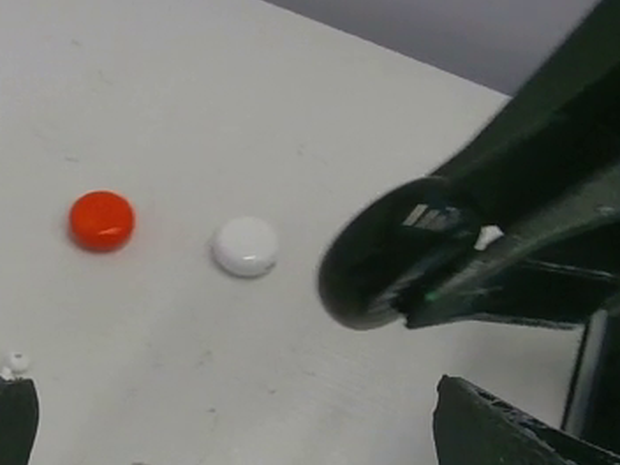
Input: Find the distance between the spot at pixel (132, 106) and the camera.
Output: ~601 mm.
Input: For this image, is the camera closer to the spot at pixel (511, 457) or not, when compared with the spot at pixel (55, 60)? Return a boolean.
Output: True
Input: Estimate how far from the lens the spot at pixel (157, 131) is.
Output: ~587 mm.
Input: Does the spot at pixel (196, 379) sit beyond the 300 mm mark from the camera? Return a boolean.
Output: True
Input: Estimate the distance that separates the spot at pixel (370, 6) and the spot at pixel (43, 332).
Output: ~484 mm.
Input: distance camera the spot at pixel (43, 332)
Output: ~446 mm.
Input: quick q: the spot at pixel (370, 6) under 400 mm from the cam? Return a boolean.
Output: False
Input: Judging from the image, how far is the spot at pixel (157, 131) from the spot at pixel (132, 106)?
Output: ~36 mm.
